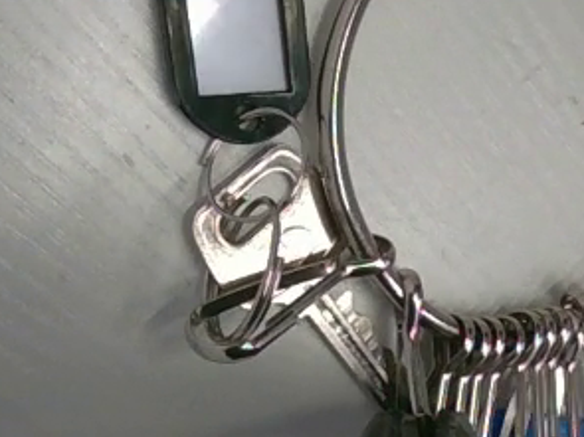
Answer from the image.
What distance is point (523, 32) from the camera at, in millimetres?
About 159 mm.

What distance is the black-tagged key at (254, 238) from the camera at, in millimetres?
About 144 mm.

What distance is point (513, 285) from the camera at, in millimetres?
About 164 mm.

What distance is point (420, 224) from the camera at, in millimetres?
About 156 mm.

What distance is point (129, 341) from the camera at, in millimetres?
About 140 mm.

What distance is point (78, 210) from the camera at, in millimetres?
About 135 mm.

